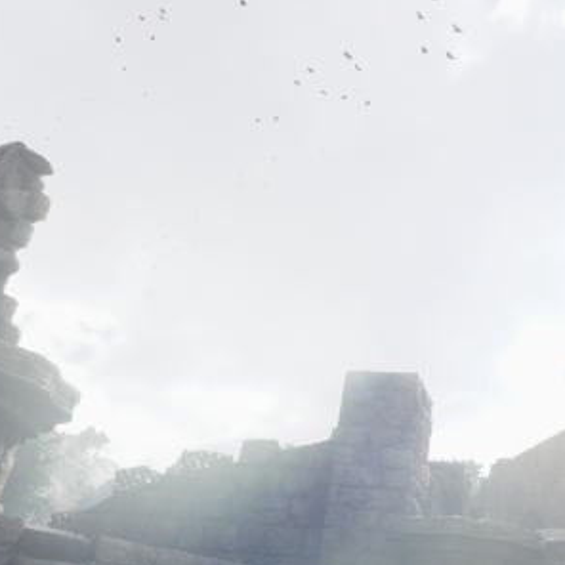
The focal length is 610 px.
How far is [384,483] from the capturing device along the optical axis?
30.4 ft

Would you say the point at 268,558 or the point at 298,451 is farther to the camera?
the point at 298,451

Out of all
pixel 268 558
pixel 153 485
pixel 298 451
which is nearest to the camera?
pixel 268 558

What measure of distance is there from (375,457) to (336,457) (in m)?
0.65

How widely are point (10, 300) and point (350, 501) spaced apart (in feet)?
17.9

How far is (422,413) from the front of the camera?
33.5 ft

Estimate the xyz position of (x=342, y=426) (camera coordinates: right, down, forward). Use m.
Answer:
(1.06, 2.48, 10.08)

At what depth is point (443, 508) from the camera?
13178 mm

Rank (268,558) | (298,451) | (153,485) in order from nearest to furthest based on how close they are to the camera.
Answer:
(268,558) < (298,451) < (153,485)

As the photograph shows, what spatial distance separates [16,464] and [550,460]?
109ft

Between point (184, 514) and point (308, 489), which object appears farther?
point (184, 514)

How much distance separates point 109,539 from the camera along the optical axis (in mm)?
5498

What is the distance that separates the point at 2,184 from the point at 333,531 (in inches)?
266

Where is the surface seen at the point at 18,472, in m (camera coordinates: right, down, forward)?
(-14.44, 11.09, 37.11)

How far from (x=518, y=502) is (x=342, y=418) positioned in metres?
33.5

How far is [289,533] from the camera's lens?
9.79 metres

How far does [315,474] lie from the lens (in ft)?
33.2

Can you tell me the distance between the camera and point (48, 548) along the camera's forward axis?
5270 millimetres

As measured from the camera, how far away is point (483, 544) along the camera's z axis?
765 centimetres

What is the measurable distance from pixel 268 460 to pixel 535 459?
34342 mm

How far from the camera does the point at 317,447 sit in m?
10.4

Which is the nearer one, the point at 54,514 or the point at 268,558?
the point at 268,558

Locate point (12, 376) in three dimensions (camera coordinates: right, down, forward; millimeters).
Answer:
(-1912, 747, 4913)
